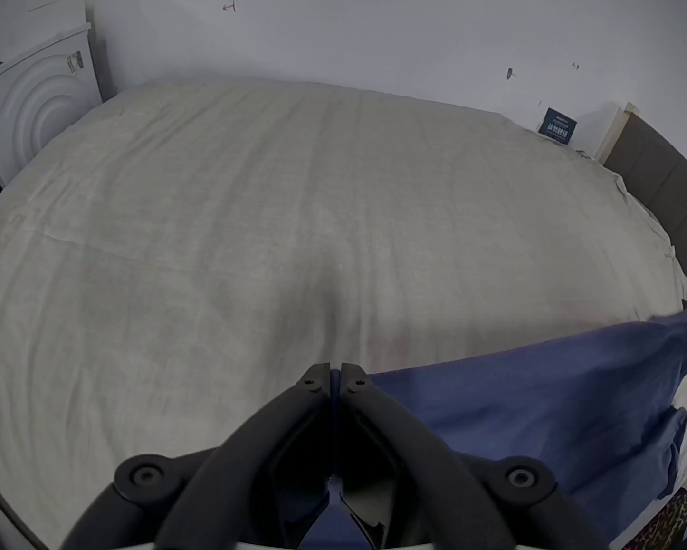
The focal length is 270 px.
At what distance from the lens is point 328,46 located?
2.140ft

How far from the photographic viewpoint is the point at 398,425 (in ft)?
0.23

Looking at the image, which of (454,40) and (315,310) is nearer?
(315,310)

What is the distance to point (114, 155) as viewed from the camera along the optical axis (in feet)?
1.19

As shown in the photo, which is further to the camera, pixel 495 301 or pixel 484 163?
pixel 484 163

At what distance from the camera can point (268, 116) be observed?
489 millimetres

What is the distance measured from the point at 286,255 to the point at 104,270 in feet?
0.75

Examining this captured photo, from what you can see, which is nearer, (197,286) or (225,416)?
(225,416)

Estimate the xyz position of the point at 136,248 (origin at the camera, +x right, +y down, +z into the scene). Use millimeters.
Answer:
(-250, -26, 262)

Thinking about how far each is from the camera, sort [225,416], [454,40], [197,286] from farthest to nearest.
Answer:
[454,40] > [197,286] > [225,416]

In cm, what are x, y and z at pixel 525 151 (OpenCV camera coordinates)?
(50.8, -32.6, 57.9)

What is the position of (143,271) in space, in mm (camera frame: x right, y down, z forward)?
(-224, 1, 248)

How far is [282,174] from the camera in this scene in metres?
0.37

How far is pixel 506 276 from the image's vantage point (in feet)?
1.02

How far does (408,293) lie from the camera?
27.9 centimetres

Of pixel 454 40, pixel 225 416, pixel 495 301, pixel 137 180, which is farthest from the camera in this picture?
pixel 454 40

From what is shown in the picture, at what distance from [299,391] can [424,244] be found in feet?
0.89

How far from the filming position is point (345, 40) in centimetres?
63.3

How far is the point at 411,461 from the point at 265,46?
40.61 inches

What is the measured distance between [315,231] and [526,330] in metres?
0.28

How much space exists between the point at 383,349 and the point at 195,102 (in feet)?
2.36

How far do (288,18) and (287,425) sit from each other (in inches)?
39.13

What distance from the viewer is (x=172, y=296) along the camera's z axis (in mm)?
240
